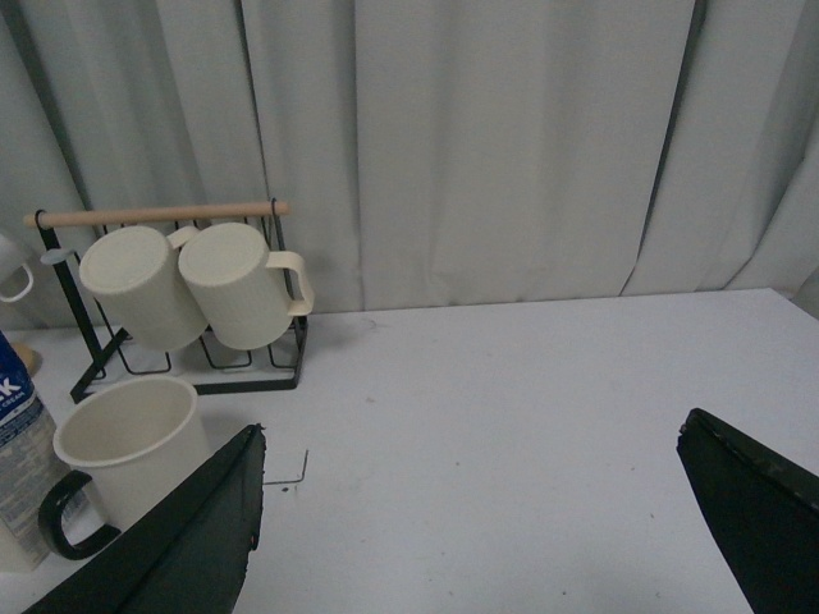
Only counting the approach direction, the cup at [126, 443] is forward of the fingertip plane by 21.9 centimetres.
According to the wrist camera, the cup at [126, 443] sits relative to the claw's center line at 22.1 centimetres down.
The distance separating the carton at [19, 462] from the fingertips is 34.9 centimetres.
